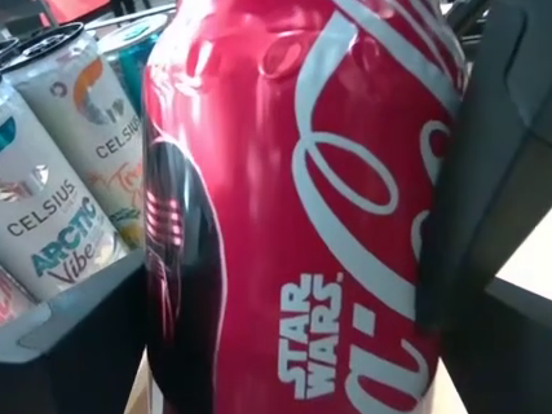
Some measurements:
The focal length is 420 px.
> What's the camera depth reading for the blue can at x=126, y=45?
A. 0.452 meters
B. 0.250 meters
B. 0.250 meters
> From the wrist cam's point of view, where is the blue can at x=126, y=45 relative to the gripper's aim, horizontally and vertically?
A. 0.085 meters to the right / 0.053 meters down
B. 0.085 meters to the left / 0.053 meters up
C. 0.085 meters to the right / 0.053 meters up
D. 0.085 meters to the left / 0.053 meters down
B. 0.085 meters to the left / 0.053 meters up
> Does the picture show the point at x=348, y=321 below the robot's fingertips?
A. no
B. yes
B. yes
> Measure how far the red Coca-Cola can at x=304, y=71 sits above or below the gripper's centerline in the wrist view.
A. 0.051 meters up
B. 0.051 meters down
A. 0.051 meters up
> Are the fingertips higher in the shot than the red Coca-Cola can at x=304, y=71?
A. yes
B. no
B. no
